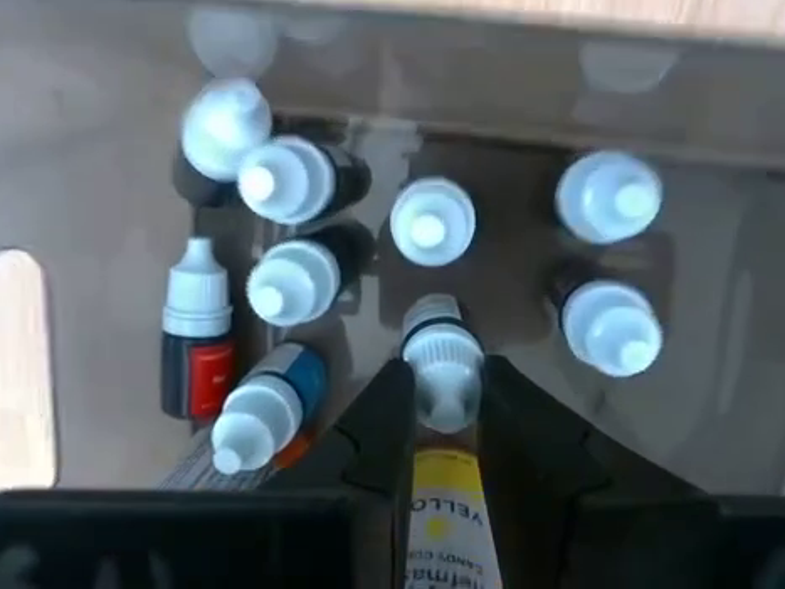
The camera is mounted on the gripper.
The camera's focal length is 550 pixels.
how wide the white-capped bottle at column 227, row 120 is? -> Roughly 0.015 meters
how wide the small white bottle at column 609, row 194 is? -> Roughly 0.020 meters
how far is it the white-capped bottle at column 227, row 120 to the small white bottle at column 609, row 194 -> Roughly 0.074 meters
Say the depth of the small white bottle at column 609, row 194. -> Roughly 0.100 meters
